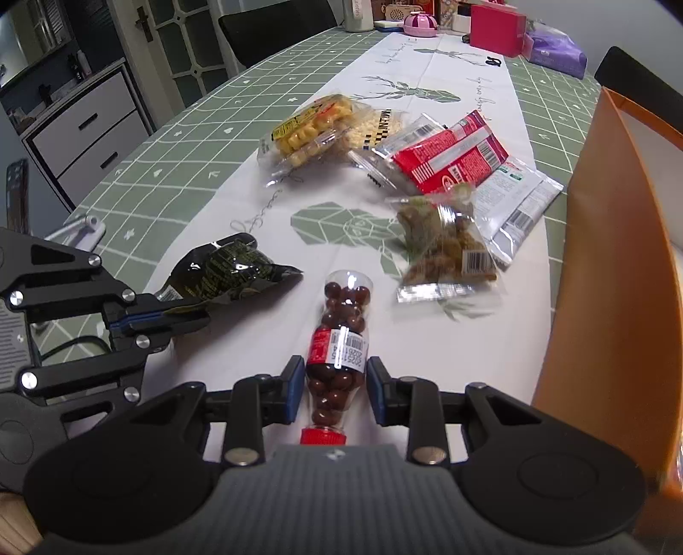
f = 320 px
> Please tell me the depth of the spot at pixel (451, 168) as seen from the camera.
About 233 mm.
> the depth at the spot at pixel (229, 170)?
306 mm, roughly.
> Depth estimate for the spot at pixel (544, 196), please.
It's roughly 231 mm from the lens.
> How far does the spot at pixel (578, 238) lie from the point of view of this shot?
176 mm from the camera.
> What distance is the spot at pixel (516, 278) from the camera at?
I'd say 199 mm.
